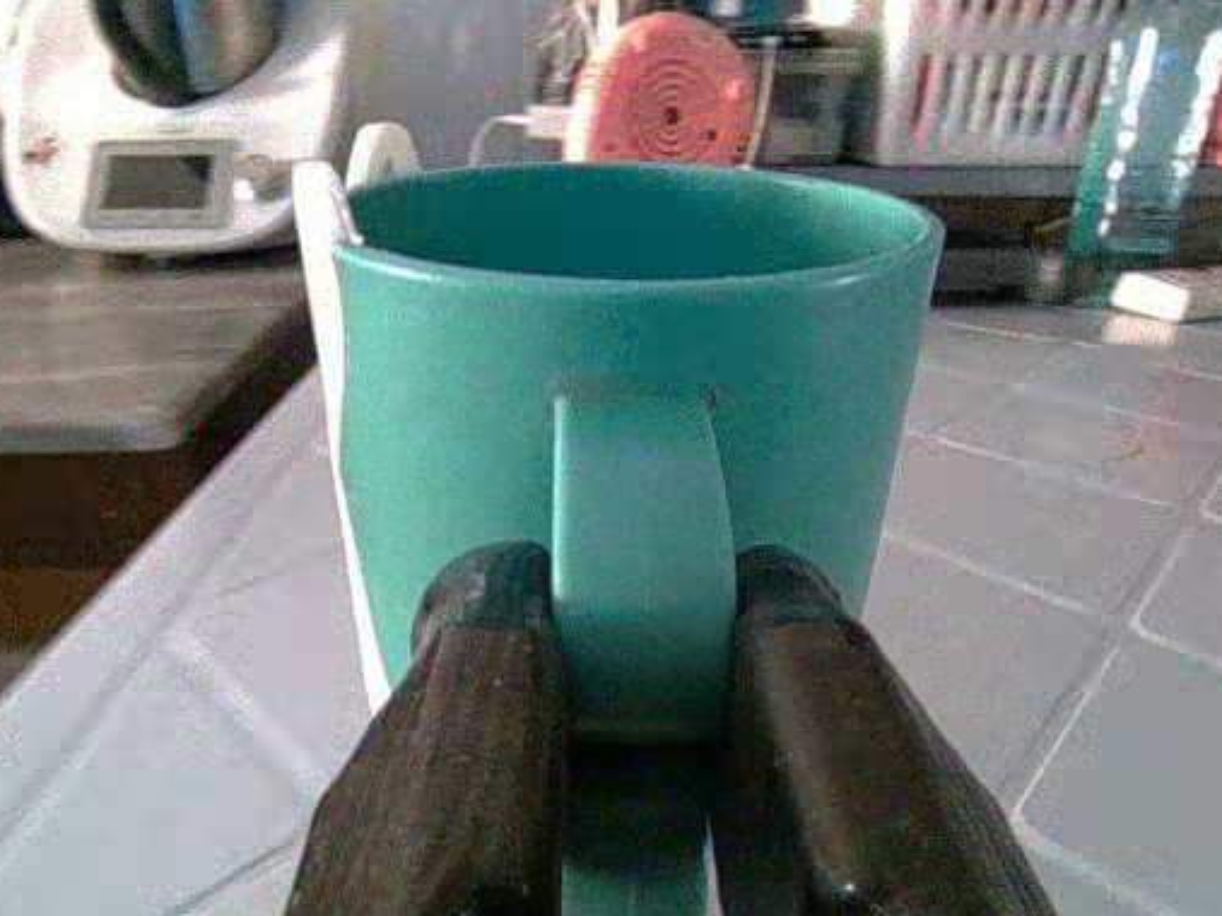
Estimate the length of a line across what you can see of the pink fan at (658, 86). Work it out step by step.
Actual size ≈ 12.9 cm
Opposite edges: (575, 85), (756, 89)
Size in the image = sqrt((756 - 575)^2 + (89 - 85)^2) = 181 px
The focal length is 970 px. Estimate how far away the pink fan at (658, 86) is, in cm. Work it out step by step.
Depth = focal length * actual size / size in the image = 970 * 12.9 / 181 = 69.1 cm
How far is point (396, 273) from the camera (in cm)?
10.1
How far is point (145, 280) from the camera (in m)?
0.760
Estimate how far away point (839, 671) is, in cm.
7.1
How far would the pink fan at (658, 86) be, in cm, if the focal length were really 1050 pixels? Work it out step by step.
Depth = focal length * actual size / size in the image = 1050 * 12.9 / 181 = 74.8 cm
